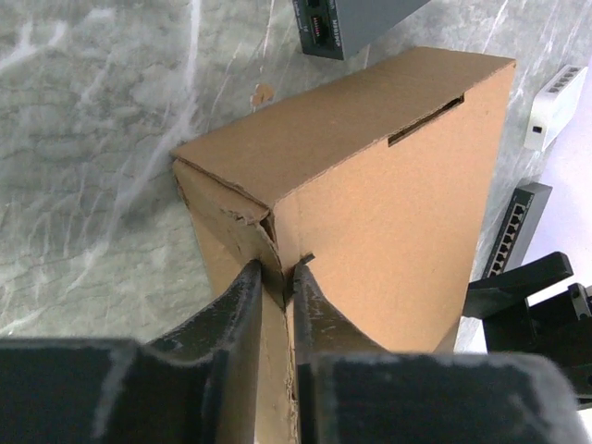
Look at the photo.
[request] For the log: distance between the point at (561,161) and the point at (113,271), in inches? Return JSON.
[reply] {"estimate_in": 27.8}
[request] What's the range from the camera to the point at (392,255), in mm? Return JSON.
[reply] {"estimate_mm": 194}
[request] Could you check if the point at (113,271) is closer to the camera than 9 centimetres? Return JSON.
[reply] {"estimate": false}
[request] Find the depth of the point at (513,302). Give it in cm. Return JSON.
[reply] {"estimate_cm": 35.3}
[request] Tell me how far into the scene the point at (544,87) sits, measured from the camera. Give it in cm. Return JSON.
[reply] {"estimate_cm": 45.8}
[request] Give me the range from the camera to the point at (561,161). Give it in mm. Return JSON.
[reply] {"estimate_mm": 641}
